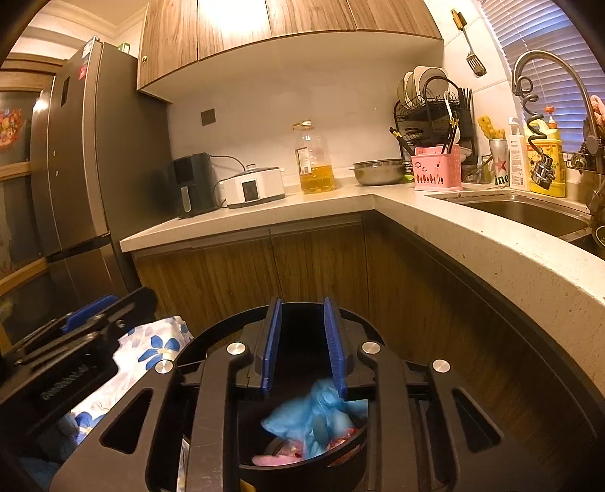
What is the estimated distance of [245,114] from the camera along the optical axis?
1.12m

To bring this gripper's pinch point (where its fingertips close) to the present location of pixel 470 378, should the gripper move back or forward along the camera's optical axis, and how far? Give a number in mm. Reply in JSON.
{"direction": "forward", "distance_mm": 106}

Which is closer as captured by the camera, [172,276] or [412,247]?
[412,247]

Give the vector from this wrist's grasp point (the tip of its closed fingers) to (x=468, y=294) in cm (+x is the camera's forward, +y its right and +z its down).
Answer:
(13.1, 23.3, 2.9)

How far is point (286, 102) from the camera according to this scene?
1.10 meters

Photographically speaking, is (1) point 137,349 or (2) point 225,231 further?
(2) point 225,231

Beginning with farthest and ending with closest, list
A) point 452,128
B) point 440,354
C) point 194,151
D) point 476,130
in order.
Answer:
point 194,151 → point 476,130 → point 452,128 → point 440,354

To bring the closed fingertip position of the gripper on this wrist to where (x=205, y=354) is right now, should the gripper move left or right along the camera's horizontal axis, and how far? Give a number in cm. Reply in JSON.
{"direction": "left", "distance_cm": 12.0}

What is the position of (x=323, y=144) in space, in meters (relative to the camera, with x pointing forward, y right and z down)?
(0.979, 0.100, -0.464)

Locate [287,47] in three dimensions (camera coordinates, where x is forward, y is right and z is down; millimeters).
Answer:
(789, -61, -933)

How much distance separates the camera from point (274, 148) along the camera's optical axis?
3.854ft

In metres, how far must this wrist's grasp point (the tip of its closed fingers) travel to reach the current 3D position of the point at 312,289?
0.67

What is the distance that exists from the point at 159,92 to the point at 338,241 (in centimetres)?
122.1

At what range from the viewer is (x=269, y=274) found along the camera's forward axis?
2.558ft

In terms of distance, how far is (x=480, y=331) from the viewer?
0.23 m

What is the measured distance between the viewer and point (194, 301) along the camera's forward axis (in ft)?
2.73

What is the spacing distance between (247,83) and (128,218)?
954mm

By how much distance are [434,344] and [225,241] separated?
0.67m

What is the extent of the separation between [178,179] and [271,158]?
19.67 inches

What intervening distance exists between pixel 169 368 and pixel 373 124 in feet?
4.42

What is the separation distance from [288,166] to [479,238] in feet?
3.67

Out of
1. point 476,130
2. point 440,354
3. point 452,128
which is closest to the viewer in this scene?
point 440,354

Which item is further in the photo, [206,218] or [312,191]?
[312,191]

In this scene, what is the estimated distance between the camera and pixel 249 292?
80.2 centimetres

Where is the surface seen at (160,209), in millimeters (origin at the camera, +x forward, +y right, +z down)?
(1062, -743, -201)

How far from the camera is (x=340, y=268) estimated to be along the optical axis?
2.499ft

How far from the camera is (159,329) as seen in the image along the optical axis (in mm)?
415
